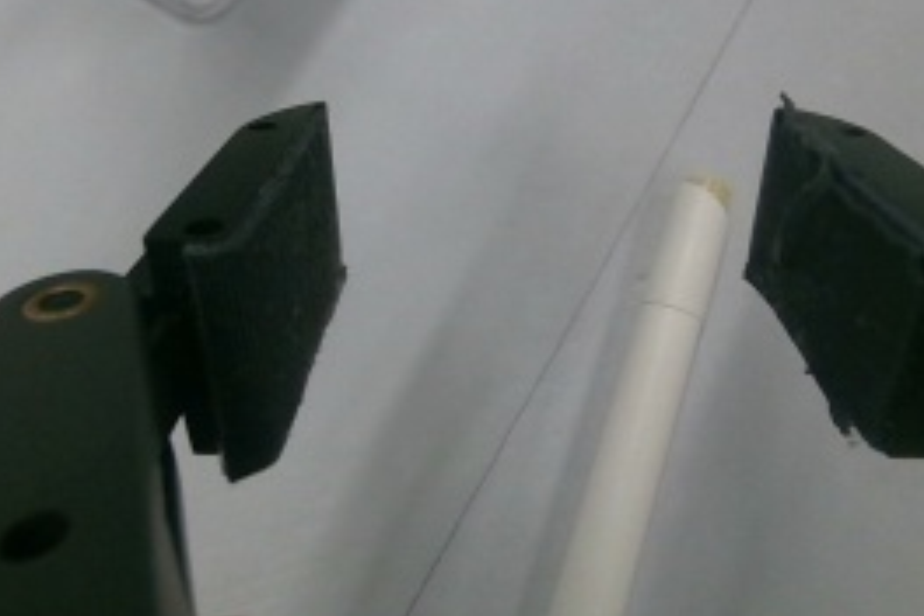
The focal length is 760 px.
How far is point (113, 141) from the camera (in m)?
0.17
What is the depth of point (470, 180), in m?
0.17
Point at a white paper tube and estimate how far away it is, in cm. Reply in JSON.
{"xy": [586, 610], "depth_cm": 13.6}
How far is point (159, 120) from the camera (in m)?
0.17
